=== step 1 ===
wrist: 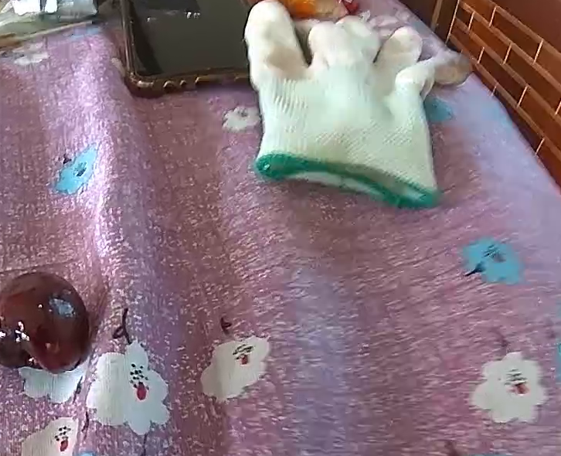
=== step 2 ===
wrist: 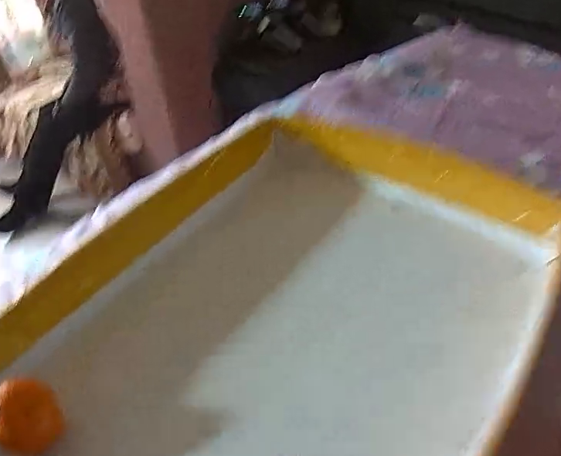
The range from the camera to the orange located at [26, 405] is 18.0 cm.
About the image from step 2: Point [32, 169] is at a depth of 170.8 cm.
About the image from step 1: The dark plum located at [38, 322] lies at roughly 10.5 cm from the camera.
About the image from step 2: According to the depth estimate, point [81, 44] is 138.8 cm from the camera.
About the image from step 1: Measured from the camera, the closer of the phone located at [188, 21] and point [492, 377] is point [492, 377].
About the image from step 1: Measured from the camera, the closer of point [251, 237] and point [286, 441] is point [286, 441].
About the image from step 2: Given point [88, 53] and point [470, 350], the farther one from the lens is point [88, 53].
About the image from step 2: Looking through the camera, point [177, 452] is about 18.7 cm away.
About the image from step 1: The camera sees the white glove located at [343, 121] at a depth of 17.7 cm.
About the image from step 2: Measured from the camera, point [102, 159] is 166.3 cm away.
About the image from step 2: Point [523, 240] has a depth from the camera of 27.5 cm.
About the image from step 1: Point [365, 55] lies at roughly 20.6 cm from the camera.
